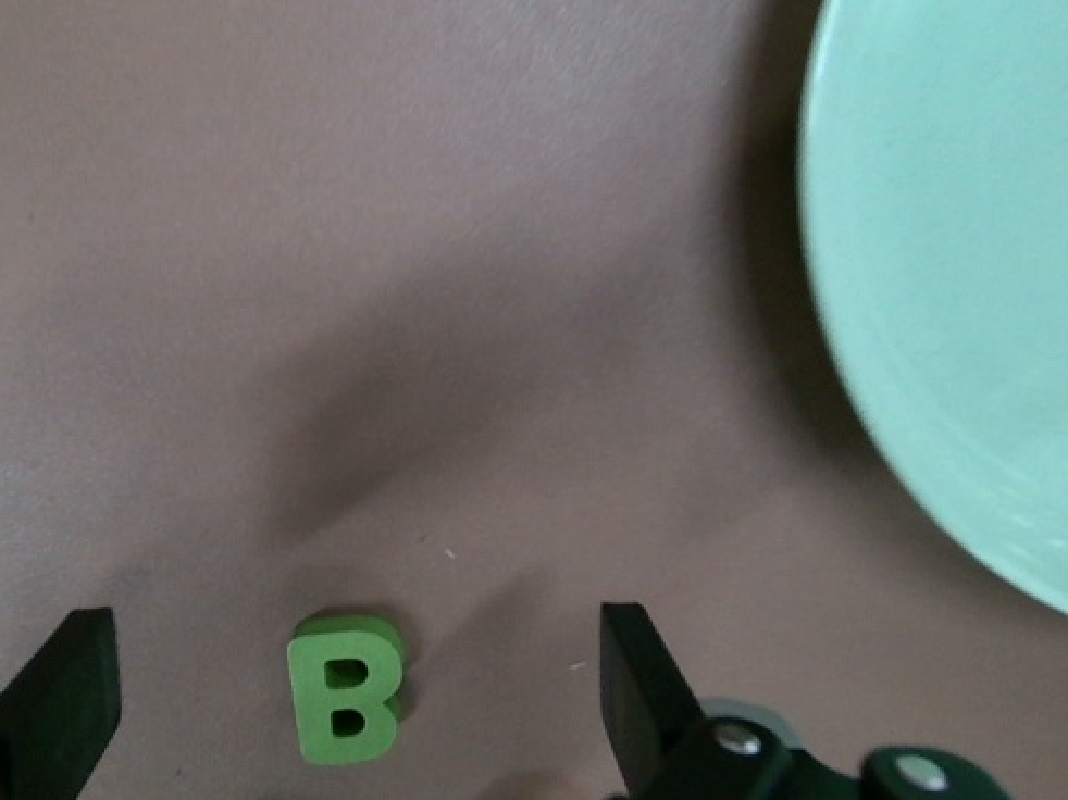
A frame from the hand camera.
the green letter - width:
0.024m
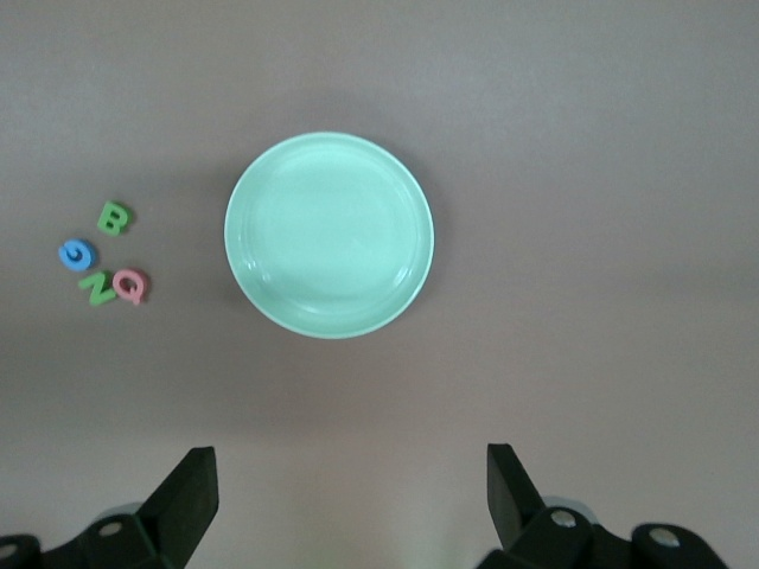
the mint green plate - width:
0.198m
